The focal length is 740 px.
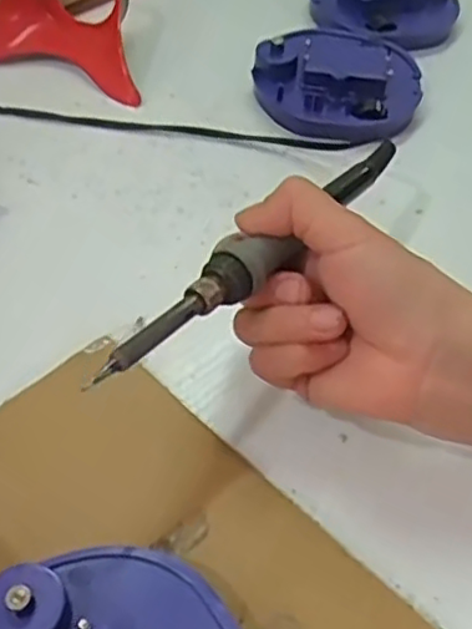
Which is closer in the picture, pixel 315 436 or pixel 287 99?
pixel 315 436

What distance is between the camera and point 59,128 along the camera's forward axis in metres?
0.461

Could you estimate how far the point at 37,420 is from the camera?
1.061 feet

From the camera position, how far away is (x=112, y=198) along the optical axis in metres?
0.423

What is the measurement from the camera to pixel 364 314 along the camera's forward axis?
28.2 cm

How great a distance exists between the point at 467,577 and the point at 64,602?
0.156m

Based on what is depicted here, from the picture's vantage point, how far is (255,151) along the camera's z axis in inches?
17.79

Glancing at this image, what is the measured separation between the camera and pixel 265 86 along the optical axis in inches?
18.59

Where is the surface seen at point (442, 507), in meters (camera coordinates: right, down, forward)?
(0.088, 0.082, 0.311)

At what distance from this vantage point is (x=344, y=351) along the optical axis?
29.6cm

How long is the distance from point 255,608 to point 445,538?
85 mm

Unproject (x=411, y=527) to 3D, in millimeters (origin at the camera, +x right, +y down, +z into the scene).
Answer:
(73, 89, 306)

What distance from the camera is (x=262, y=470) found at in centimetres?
31.9

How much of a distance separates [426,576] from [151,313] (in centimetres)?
17.8

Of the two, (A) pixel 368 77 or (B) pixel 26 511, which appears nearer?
(B) pixel 26 511

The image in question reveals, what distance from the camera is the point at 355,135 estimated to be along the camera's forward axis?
45.6 centimetres

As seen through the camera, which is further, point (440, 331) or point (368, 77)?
point (368, 77)

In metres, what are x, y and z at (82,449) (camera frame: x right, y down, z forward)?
(-0.064, 0.057, 0.317)

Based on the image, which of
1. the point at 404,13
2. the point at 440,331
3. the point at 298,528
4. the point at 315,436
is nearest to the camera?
the point at 440,331

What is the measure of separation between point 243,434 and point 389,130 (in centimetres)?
23.1

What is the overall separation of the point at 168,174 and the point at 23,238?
9.2 centimetres

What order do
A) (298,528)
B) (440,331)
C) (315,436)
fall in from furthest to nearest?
(315,436)
(298,528)
(440,331)
